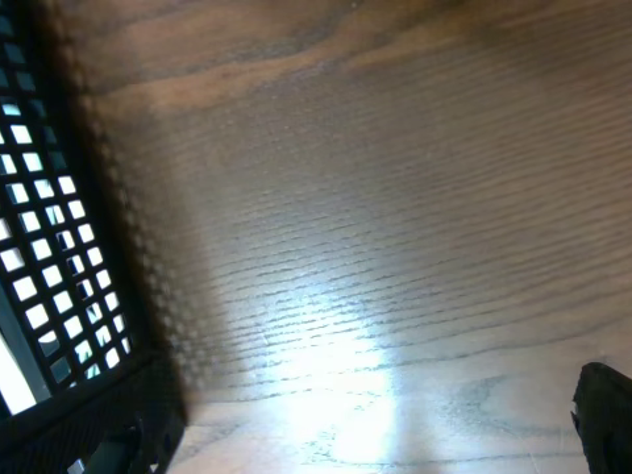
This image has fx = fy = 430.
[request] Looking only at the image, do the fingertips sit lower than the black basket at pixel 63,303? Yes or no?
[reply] yes
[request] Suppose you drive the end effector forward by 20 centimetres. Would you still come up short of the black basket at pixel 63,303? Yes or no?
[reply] no
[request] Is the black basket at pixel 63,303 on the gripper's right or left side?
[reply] left
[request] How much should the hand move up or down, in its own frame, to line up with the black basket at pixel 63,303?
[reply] 3.3 centimetres down
